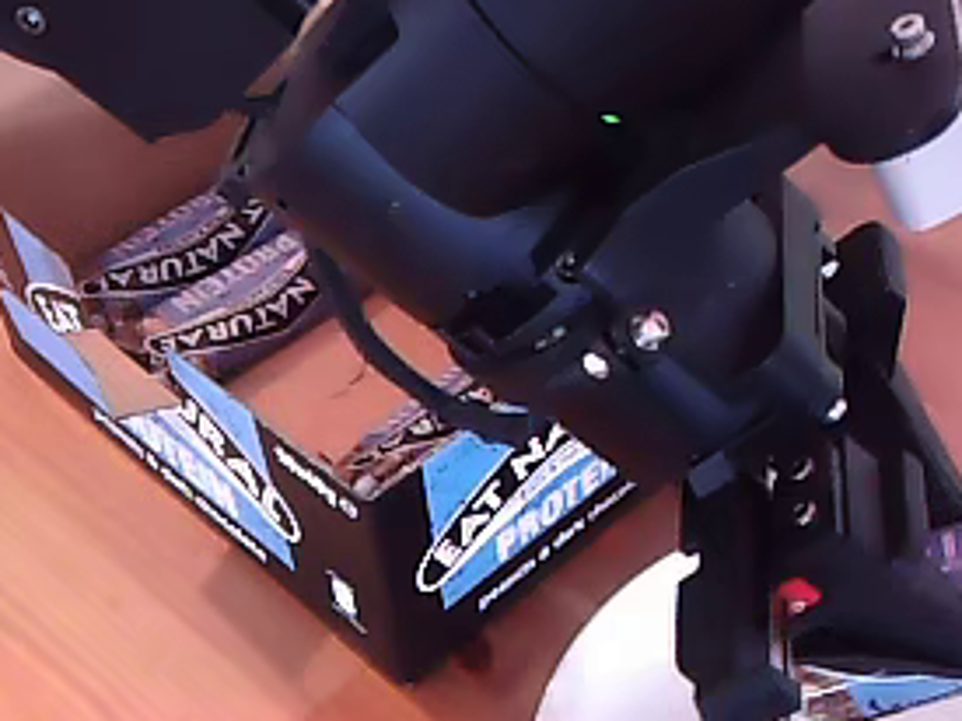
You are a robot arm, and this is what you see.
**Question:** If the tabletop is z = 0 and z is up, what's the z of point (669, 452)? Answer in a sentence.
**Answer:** Its height is 16.0 centimeters.

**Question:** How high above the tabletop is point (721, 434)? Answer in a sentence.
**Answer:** It's 16.5 centimeters up.

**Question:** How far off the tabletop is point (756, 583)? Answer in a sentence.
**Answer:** Its height is 15.3 centimeters.

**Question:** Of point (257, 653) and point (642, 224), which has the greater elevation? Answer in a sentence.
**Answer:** It's point (642, 224).

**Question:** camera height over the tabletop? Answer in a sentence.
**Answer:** It's 39.2 centimeters up.

